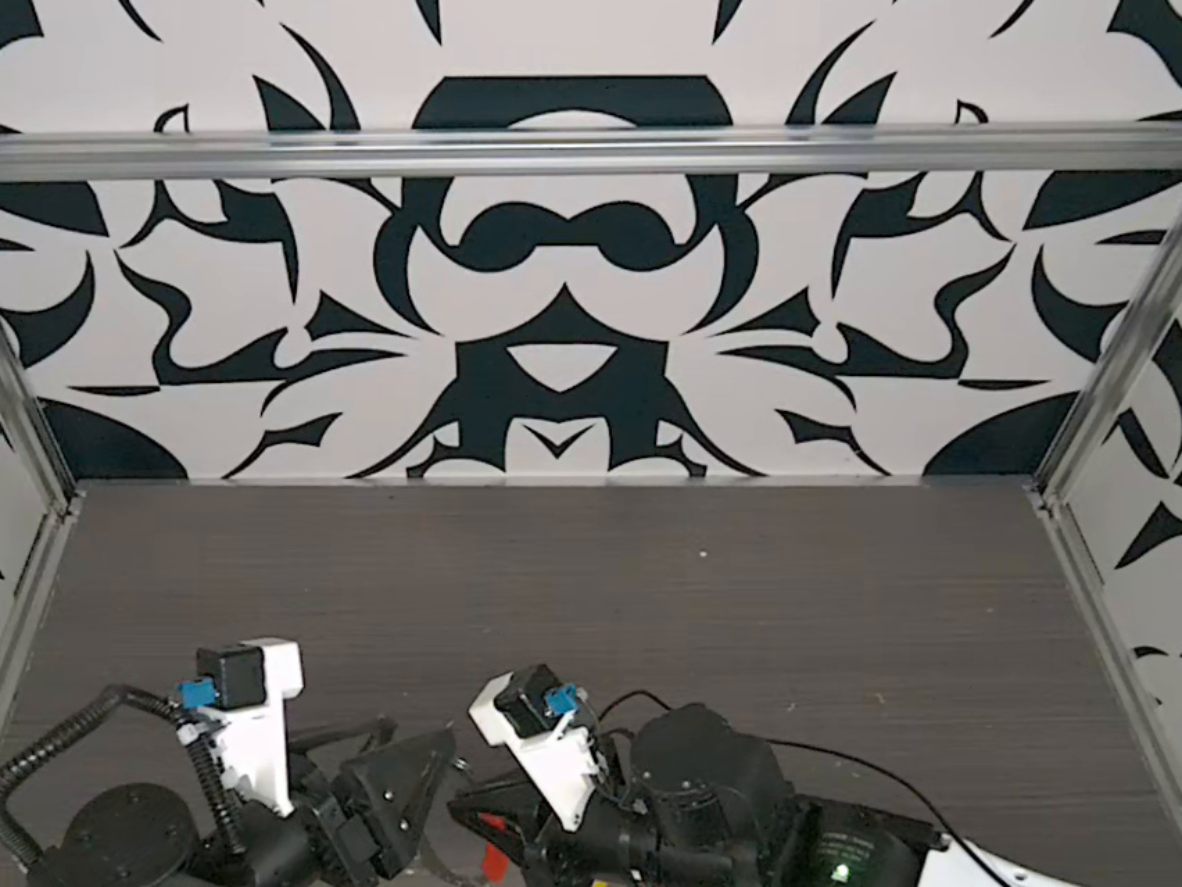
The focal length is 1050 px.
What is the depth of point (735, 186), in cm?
99.9
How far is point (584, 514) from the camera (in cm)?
122.2
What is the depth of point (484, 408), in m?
1.190
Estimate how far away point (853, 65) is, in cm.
91.1
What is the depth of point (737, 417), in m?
1.211
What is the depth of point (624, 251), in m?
1.054
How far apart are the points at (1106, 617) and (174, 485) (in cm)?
108.6
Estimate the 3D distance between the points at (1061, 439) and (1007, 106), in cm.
42.8
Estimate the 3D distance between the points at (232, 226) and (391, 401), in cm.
25.7
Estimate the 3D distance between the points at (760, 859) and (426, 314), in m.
0.753
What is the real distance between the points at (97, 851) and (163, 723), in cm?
8.3
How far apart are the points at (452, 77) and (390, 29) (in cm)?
6.7
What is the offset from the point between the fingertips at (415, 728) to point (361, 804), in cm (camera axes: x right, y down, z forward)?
-2.4, 3.3, -6.3
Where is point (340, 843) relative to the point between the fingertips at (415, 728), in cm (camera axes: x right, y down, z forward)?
-3.1, 4.9, -8.9
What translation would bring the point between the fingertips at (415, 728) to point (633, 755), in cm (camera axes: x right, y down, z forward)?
12.0, 0.1, -10.3
